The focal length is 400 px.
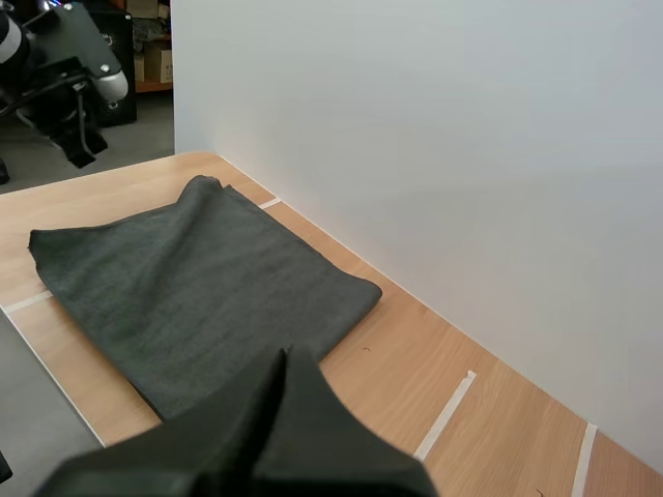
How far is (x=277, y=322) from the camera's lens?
533 millimetres

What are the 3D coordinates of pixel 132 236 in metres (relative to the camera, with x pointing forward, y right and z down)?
(0.586, -0.299, -0.022)

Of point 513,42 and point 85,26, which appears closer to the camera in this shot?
point 85,26

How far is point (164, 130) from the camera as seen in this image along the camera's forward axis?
2.225 m

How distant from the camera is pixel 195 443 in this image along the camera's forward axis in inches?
2.29

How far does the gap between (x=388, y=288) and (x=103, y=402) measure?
1.371ft

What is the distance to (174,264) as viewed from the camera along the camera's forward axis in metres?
0.567

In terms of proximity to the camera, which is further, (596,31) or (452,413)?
(452,413)

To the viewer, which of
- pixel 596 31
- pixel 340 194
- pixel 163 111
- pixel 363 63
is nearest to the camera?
pixel 596 31

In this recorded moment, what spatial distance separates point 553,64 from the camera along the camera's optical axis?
1.365 ft

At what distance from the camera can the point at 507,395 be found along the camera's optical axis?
546 millimetres

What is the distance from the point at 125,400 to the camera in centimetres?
41.0

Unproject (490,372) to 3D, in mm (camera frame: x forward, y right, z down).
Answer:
(570, 220, 173)

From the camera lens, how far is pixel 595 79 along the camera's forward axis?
40.0 cm

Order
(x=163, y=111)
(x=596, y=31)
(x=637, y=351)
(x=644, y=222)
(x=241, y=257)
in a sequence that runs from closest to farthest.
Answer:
(x=596, y=31), (x=644, y=222), (x=637, y=351), (x=241, y=257), (x=163, y=111)

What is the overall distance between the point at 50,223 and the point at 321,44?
0.468 m

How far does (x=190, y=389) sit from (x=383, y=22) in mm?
500

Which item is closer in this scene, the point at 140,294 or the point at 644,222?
the point at 644,222

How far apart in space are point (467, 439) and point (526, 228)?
268mm

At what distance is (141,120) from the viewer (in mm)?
2243

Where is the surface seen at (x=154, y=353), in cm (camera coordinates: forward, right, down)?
(45.6, -20.7, 11.7)

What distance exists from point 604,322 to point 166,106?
258.8 cm

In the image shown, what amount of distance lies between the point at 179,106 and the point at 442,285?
0.660 meters
